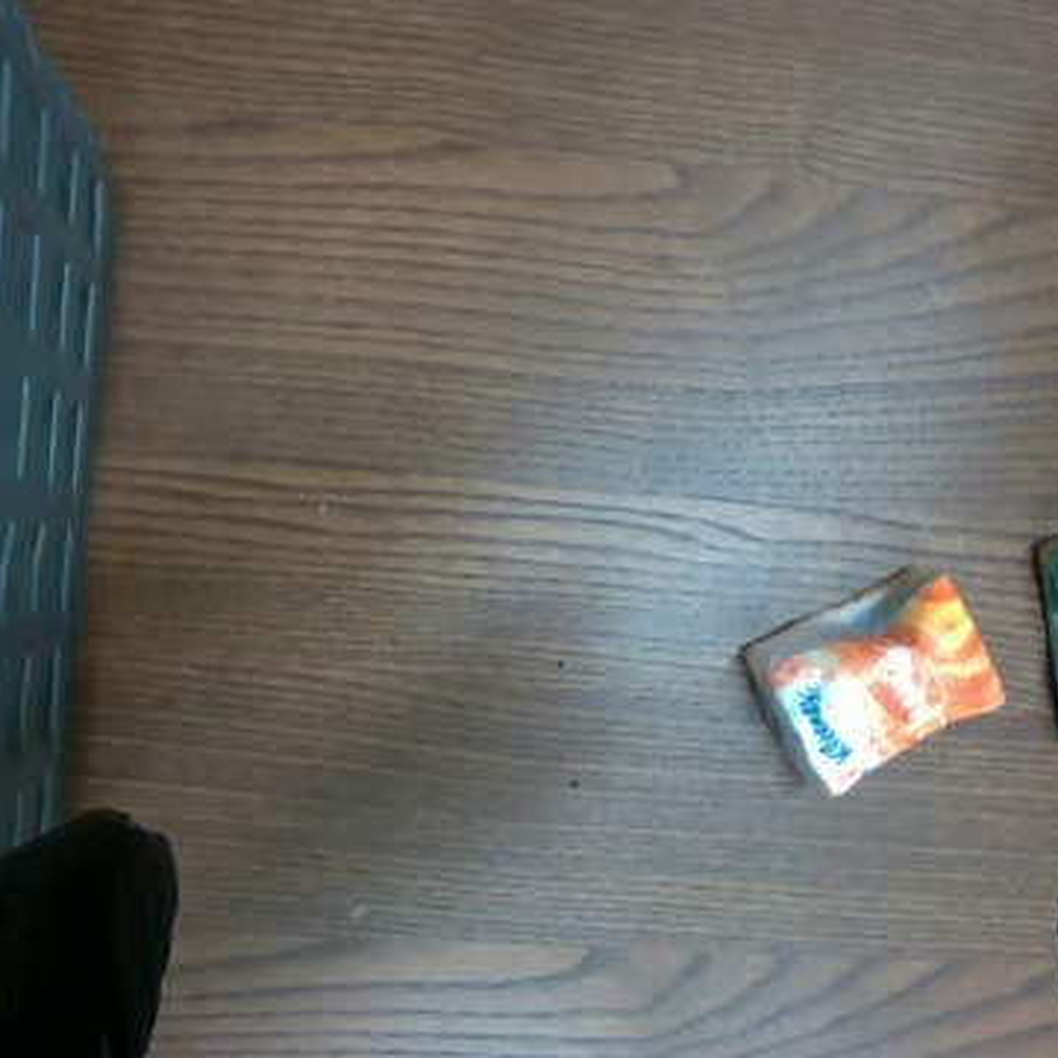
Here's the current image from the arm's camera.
<question>I'd like to know the width of the orange packet. [cm] No need to be exact. Write numbers in words.</question>
<answer>eight centimetres</answer>
<question>Distance between the orange packet at (877, 683) and the worktop at (545, 295) please
[cm] No need to be exact. Write numbers in words.</question>
<answer>eighteen centimetres</answer>
<question>From the camera, how far is the orange packet? [cm] No need to be exact. Write numbers in words.</question>
<answer>thirty-two centimetres</answer>
